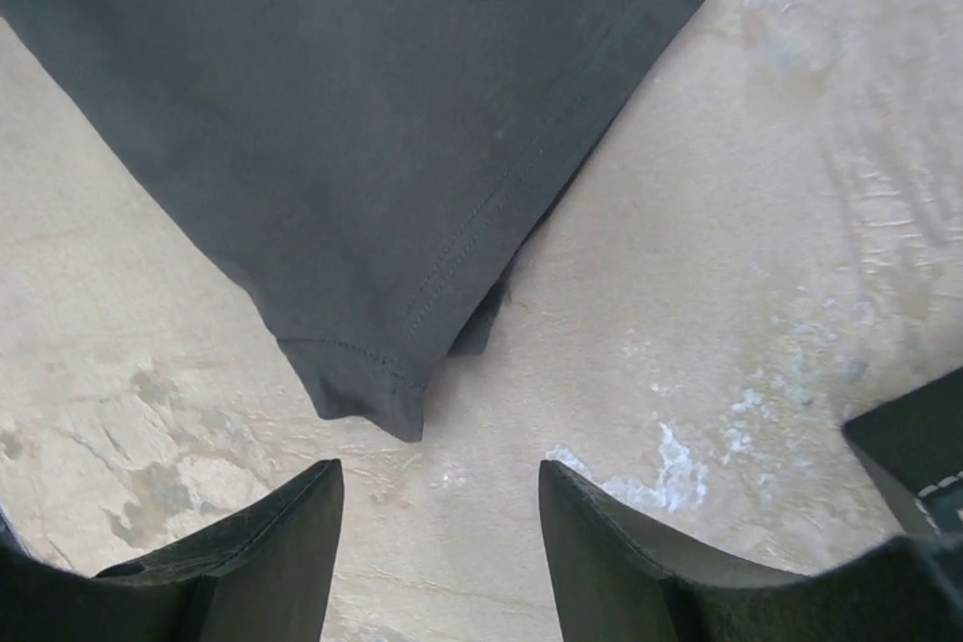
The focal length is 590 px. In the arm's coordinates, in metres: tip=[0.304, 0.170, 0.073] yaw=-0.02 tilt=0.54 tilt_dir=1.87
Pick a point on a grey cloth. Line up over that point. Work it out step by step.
Grey cloth: at (354, 136)
Going straight down, the gripper lands at: (471, 386)
Gap right in the picture ≈ -0.040 m
Gap up in the picture ≈ 0.085 m
Picture right, in the arm's axes = (cos(yaw), sin(yaw)) = (cos(-0.02), sin(-0.02)) = (1.000, -0.020)
Picture up, in the arm's axes = (-sin(yaw), cos(yaw)) = (0.020, 1.000)
Move = gap right * picture right + gap up * picture up = -0.040 * (1.000, -0.020) + 0.085 * (0.020, 1.000) = (-0.038, 0.086) m
New position = tip + move = (0.304, 0.170) + (-0.038, 0.086) = (0.266, 0.256) m
Distance to move = sqrt((-0.038)^2 + 0.086^2) = 0.094 m
Lined up already (within 0.02 m)? 0.094 >= 0.02, so no
